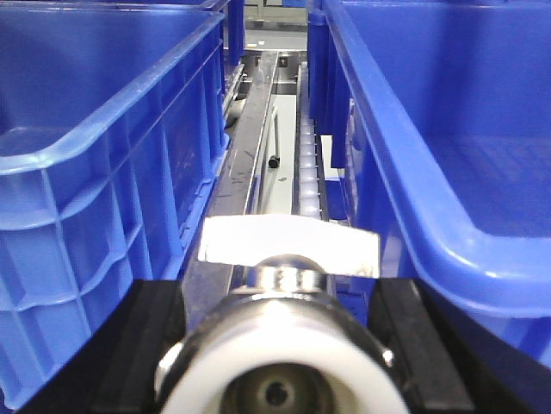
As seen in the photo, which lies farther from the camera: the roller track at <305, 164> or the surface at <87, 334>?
the roller track at <305, 164>
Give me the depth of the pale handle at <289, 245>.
about 112 mm
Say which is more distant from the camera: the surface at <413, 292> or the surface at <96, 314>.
the surface at <96, 314>
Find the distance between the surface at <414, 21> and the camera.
about 494 mm
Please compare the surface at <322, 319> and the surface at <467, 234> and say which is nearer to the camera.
the surface at <322, 319>
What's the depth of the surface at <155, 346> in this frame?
about 83 mm
